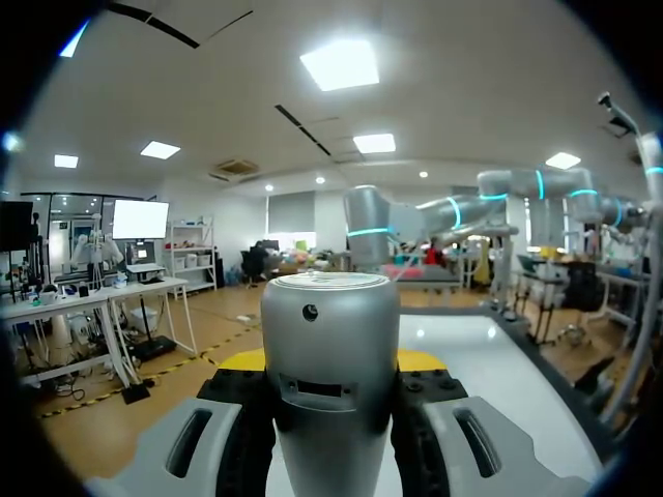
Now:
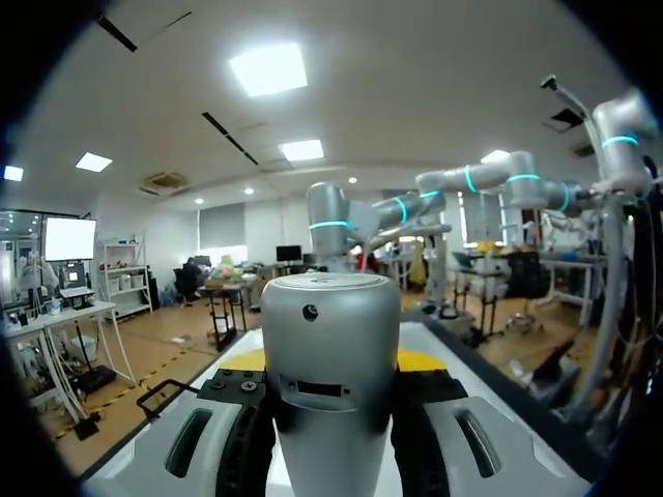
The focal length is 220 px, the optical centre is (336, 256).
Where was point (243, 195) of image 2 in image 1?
[315, 184]
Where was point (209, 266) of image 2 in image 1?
[277, 250]
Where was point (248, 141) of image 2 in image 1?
[320, 133]
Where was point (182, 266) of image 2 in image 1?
[250, 249]
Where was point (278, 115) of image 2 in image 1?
[351, 109]
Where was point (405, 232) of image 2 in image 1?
[476, 231]
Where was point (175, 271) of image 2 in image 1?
[242, 253]
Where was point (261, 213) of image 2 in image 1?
[332, 202]
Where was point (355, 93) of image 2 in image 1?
[426, 90]
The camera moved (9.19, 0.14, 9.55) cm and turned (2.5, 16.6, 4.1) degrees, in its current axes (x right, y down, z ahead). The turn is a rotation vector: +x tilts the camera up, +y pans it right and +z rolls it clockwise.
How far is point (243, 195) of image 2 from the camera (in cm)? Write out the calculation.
In image 1: (315, 184)
Lens distortion: too large to triangulate
Estimated depth ≈ 463.0 cm
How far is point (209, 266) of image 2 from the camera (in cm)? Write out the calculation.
In image 1: (277, 250)
Lens distortion: too large to triangulate
Estimated depth ≈ 483.8 cm
